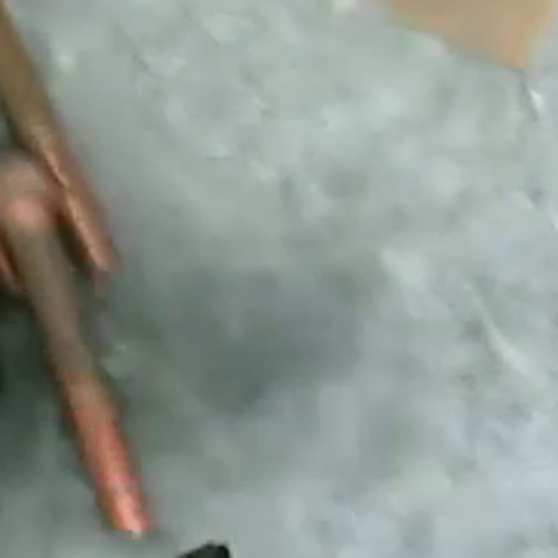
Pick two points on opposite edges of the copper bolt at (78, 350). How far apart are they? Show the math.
Physical span: about 7.7 cm
Edges: (2, 163), (151, 527)
Apparent span = sqrt((151 - 2)^2 + (527 - 163)^2) = 393 px
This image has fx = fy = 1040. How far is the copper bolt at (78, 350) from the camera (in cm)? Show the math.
Distance = focal length * physical span / apparent span = 1040 * 7.7 / 393 = 20.4 cm
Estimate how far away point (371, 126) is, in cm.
22.4
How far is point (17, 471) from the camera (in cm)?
20.7
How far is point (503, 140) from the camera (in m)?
0.225
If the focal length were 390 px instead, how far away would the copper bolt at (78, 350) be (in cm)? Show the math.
Distance = focal length * physical span / apparent span = 390 * 7.7 / 393 = 7.6 cm
